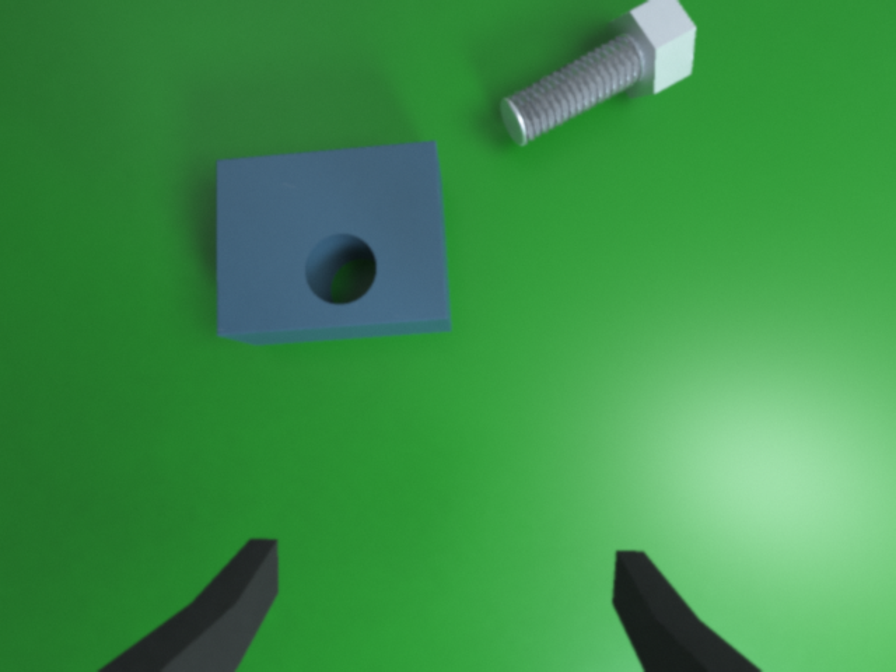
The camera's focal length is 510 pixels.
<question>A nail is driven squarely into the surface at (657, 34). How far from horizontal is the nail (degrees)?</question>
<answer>89°</answer>
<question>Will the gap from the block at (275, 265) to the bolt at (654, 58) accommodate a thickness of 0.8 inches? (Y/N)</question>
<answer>Y</answer>
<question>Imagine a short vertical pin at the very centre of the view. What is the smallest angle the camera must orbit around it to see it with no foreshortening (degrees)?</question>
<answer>82°</answer>
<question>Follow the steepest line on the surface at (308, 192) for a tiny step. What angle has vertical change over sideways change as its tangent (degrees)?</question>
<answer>0°</answer>
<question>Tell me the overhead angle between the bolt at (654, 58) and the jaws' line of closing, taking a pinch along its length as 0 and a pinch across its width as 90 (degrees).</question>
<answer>31°</answer>
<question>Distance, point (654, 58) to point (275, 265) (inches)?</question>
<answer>6.3 inches</answer>
